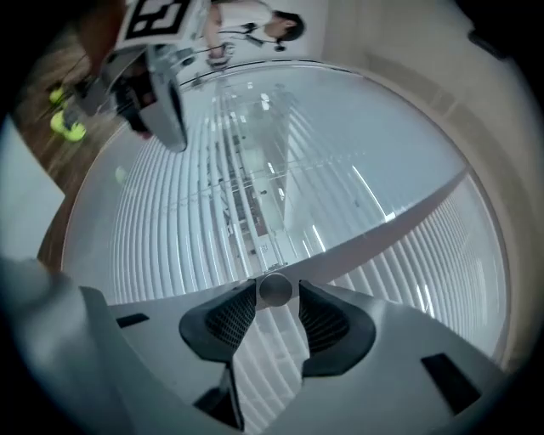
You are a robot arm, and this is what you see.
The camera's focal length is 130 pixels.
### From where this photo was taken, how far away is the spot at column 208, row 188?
7.9 in or so.

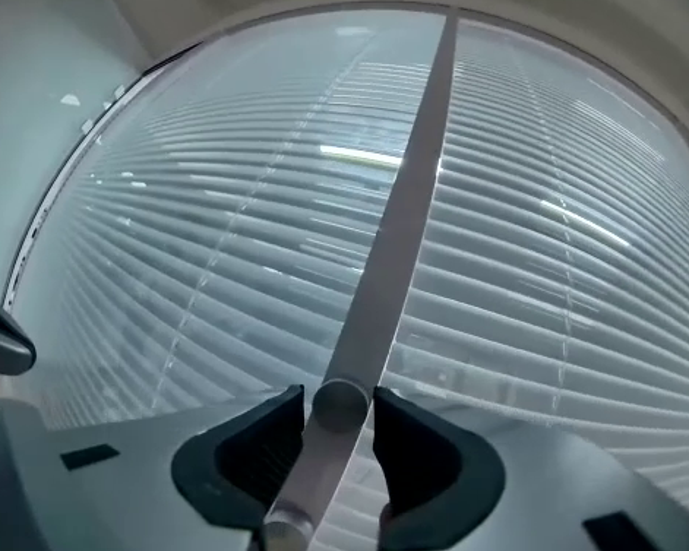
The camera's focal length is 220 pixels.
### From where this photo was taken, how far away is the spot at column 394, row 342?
5.2 in or so.

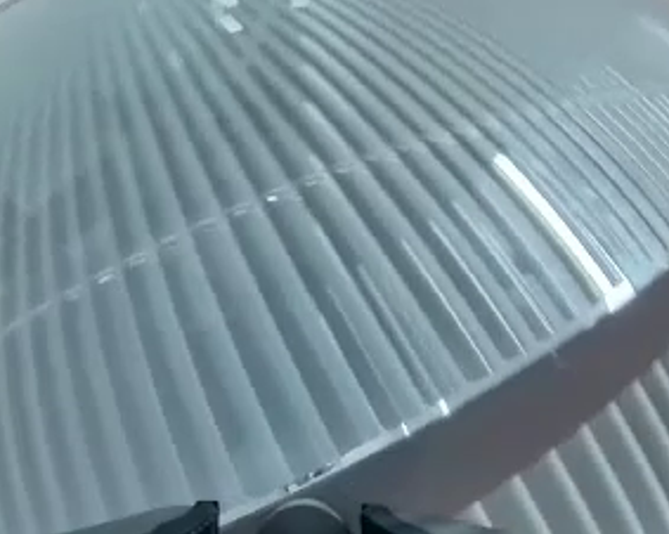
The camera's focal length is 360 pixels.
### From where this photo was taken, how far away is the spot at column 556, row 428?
4.6 in or so.

